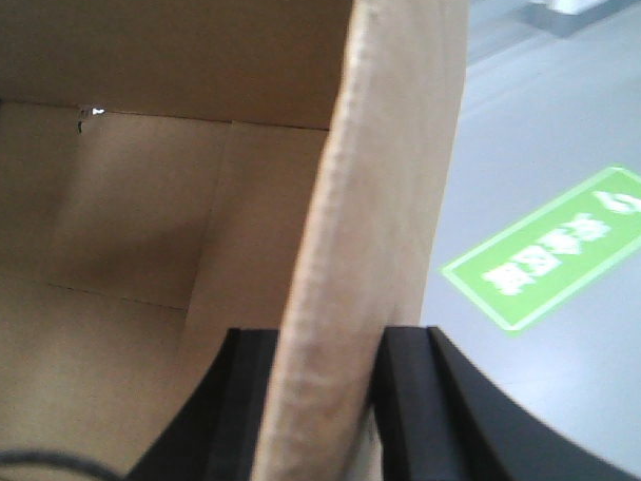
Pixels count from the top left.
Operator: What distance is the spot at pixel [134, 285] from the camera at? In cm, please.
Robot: I'd say 36.0 cm.
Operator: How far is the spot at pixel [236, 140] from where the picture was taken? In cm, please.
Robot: The camera is 35.4 cm from the spot at pixel [236, 140].
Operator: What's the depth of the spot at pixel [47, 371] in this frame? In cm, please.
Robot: The depth is 34.8 cm.
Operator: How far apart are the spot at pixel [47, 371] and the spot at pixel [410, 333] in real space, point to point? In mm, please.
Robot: approx 319 mm
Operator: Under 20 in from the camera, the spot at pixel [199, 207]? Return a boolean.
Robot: True
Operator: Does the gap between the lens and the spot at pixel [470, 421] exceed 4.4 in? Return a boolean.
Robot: False
